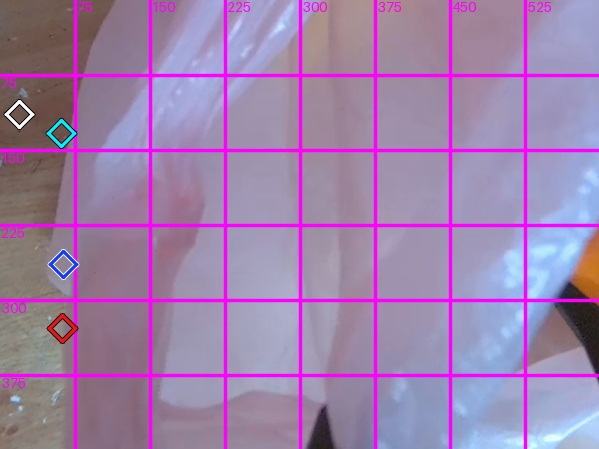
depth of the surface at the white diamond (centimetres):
23
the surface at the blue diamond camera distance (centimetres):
24
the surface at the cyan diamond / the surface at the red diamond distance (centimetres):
7
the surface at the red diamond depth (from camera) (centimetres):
24
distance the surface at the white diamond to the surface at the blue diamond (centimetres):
6
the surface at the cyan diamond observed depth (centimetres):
24
